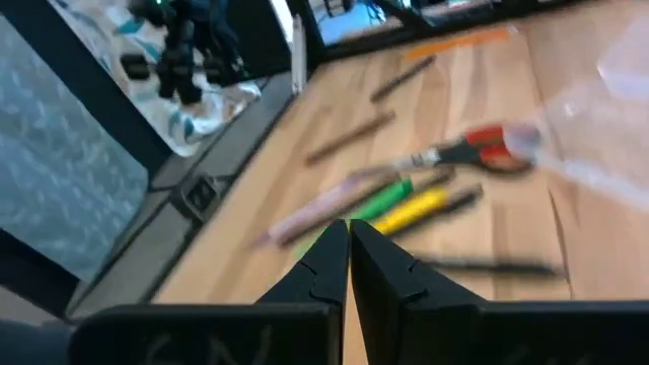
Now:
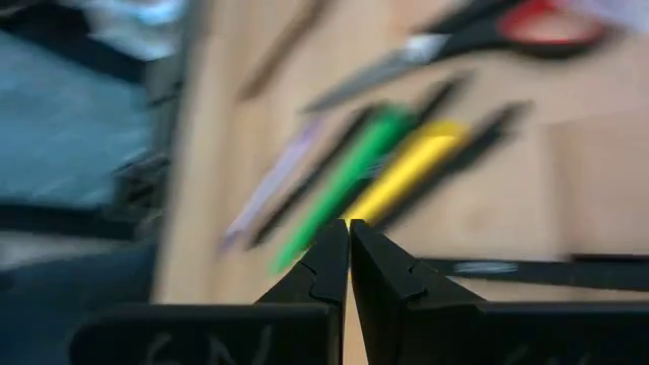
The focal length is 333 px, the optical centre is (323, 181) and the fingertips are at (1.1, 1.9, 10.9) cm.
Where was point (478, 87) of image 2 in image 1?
[456, 180]
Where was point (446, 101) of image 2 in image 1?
[437, 184]
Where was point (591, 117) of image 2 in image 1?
[517, 204]
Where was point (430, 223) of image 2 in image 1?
[417, 241]
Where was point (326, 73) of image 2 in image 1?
[363, 160]
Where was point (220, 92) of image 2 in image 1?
[286, 157]
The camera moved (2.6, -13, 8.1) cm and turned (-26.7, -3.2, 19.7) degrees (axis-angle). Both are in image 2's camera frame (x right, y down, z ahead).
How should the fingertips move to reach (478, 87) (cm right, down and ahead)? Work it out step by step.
Same point in image 1: (456, 180)
Lens distortion: small
Without the rotation = (456, 180) rotated by (26.7, 3.2, -19.7) degrees = (462, -48)
Disparity in y = -48 - 87 = -135 px
Pixels from centre = -48 - 181 = -229 px
Depth = (focal length * move down - pixels from centre * move ahead) / disparity = (333 * (-13) - (-229) * 8.1) / (-135) = (-4329 - (-1854.9)) / (-135) = -2474.1 / (-135) = 18.3 cm
Right of the camera = (x - centre x) * depth / focal length = (478 - 323) * 18.3 / 333 = 8.5 cm
Down from the camera = (y - centre y) * depth / focal length = (87 - 181) * 18.3 / 333 = -5.2 cm
From the fingertips = (right, down, depth) - fingertips = (8.5, -5.2, 18.3) - (1.1, 1.9, 10.9) = (7.4, -7.1, 7.4) cm
Would closing now pinch that exact spot? no
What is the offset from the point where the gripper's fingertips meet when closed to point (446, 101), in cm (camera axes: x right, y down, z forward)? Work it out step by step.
Same point in image 1: (437, 184)
Lens distortion: small
Without the rotation = (437, 184) rotated by (26.7, 3.2, -19.7) degrees = (440, -33)
Disparity in y = -33 - 101 = -134 px
Pixels from centre = -33 - 181 = -214 px
Depth = (focal length * move down - pixels from centre * move ahead) / disparity = (333 * (-13) - (-214) * 8.1) / (-134) = (-4329 - (-1733.4)) / (-134) = -2595.6 / (-134) = 19.4 cm
Right of the camera = (x - centre x) * depth / focal length = (446 - 323) * 19.4 / 333 = 7.2 cm
Down from the camera = (y - centre y) * depth / focal length = (101 - 181) * 19.4 / 333 = -4.7 cm
From the fingertips = (right, down, depth) - fingertips = (7.2, -4.7, 19.4) - (1.1, 1.9, 10.9) = (6.1, -6.6, 8.5) cm
Would closing now pinch that exact spot? no
